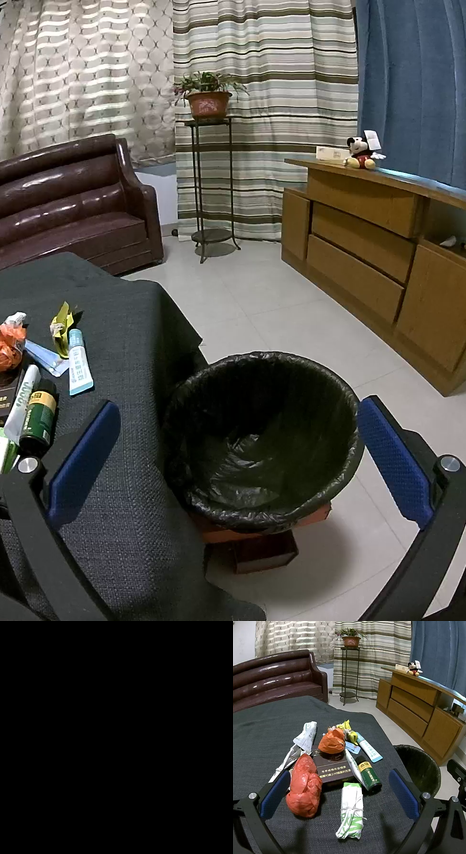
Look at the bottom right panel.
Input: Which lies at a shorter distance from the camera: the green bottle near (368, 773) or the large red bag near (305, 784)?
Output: That would be the large red bag.
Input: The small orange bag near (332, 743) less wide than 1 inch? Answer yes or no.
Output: No.
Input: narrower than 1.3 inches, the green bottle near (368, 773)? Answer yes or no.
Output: Yes.
